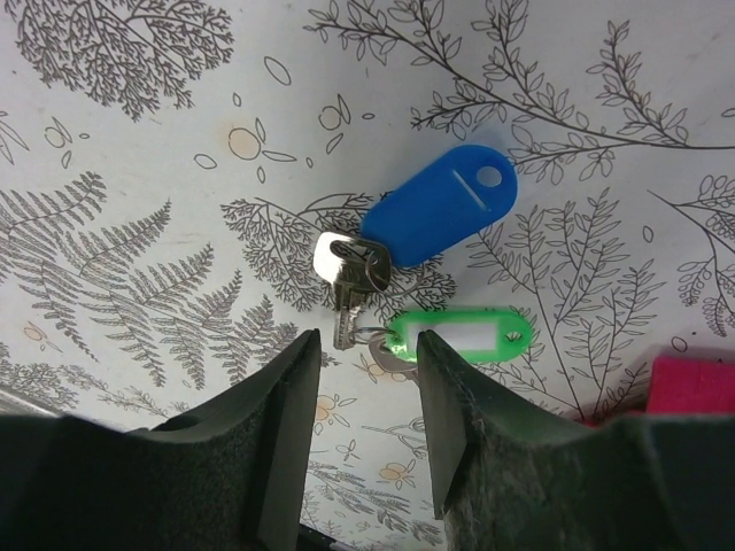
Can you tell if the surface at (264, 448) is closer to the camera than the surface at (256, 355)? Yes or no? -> yes
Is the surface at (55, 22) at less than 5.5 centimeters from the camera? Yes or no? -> no
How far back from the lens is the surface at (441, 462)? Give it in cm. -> 9.7
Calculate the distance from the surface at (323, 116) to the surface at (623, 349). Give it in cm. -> 12.1
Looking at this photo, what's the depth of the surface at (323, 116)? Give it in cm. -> 11.4
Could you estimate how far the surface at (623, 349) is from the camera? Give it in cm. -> 14.9
